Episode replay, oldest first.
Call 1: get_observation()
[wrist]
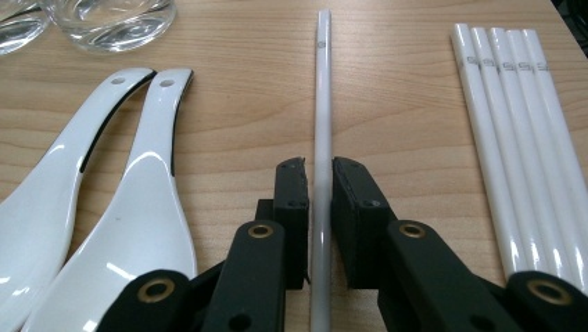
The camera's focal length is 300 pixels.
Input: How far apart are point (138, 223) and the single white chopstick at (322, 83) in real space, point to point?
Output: 9.7 cm
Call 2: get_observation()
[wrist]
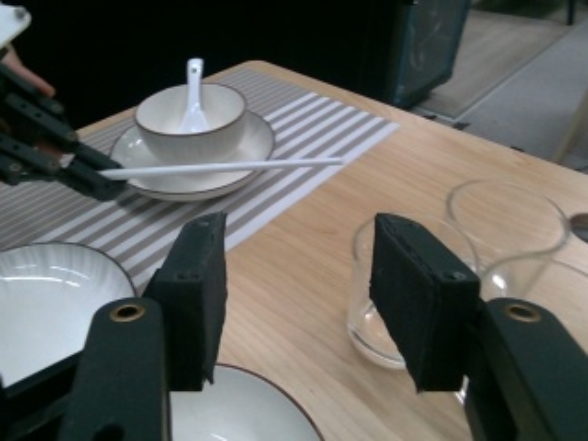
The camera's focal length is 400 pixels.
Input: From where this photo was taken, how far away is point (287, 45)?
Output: 155.3 cm
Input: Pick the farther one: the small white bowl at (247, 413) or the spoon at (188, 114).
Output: the spoon
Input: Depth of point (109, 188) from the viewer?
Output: 27.2 cm
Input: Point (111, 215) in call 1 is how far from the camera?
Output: 10.1 cm
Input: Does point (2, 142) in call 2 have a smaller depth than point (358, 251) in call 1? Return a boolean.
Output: false
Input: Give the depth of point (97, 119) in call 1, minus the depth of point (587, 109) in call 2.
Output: -130.0 cm
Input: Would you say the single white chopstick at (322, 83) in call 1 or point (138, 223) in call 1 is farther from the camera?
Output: the single white chopstick at (322, 83) in call 1
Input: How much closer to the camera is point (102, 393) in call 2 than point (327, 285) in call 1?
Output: 3.8 cm
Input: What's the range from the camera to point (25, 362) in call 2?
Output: 26.3 cm
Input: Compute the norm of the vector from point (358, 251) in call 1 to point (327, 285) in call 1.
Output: 2.1 cm
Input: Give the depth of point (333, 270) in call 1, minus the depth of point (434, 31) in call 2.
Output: -163.3 cm
